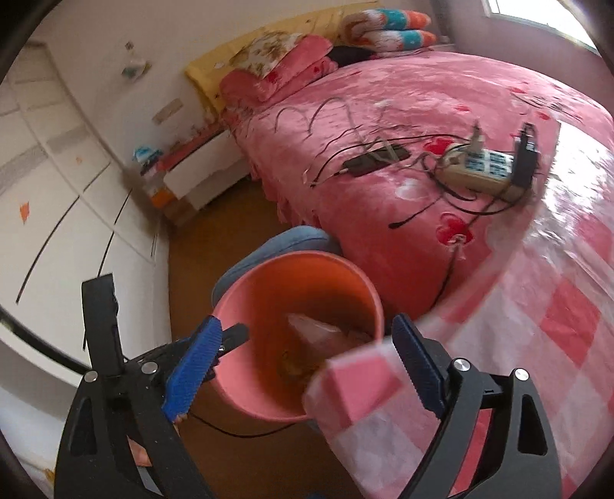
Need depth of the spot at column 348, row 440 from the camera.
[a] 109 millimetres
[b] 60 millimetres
[a] 109 millimetres
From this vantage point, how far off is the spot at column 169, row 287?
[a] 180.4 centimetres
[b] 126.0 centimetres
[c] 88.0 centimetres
[b] 126.0 centimetres
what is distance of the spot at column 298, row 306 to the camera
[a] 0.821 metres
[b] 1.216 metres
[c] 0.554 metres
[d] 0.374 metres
[d] 0.374 metres
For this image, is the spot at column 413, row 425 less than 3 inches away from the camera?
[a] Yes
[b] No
[b] No
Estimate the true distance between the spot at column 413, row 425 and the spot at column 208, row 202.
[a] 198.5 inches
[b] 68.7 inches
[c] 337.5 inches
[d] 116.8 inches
[b] 68.7 inches
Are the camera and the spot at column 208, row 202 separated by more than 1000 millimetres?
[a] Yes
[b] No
[a] Yes
